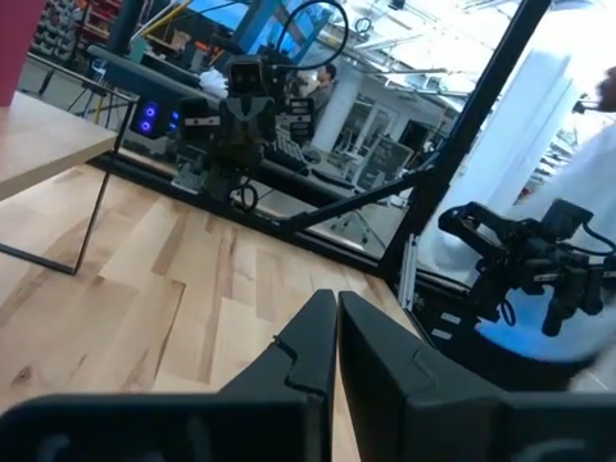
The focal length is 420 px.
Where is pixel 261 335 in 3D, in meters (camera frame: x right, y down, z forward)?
(-0.049, 0.108, 0.428)

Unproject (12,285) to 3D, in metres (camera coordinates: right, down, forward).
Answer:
(-0.244, 0.045, 0.333)

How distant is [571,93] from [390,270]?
354.7cm

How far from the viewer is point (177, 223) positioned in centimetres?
58.3

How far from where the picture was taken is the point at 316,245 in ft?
2.748

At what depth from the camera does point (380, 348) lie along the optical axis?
0.238 ft

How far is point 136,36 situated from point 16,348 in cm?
120.7

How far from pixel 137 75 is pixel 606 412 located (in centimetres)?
127.9

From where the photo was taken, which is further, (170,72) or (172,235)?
(170,72)

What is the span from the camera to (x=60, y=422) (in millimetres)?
35

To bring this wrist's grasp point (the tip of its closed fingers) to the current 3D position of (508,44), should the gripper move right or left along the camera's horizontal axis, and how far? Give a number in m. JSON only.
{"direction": "right", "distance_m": 0.337}

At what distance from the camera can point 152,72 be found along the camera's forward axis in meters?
1.169

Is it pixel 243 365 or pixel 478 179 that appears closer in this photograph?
pixel 243 365

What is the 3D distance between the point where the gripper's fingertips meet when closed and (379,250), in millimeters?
818

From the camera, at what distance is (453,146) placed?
2.574 feet

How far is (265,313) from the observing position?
461 millimetres

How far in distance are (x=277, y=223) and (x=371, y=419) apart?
73.5cm

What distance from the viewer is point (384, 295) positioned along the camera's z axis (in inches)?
31.40

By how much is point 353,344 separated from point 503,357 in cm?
103.2

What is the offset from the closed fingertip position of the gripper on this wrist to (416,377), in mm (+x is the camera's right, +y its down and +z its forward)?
(9, 2, -47)

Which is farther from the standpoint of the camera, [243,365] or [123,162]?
[123,162]

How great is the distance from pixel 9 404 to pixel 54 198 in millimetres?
292

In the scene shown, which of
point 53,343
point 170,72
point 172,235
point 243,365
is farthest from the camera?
point 170,72

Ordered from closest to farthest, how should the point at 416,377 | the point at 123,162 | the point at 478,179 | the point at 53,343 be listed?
the point at 416,377, the point at 53,343, the point at 123,162, the point at 478,179

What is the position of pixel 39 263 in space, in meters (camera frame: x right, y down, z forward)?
(-0.246, 0.030, 0.371)

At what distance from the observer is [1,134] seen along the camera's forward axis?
24.4 cm

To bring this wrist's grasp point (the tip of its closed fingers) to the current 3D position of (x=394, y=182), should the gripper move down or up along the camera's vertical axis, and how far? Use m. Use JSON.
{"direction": "up", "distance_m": 0.119}
